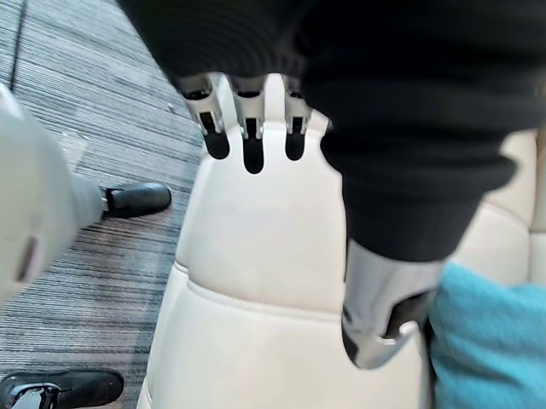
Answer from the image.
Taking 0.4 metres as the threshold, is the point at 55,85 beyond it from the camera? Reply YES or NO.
YES
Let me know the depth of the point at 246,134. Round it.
Approx. 0.16 metres
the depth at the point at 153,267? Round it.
Approx. 0.60 metres
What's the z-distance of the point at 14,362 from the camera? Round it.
Approx. 0.50 metres
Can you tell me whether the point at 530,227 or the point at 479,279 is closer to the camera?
The point at 479,279
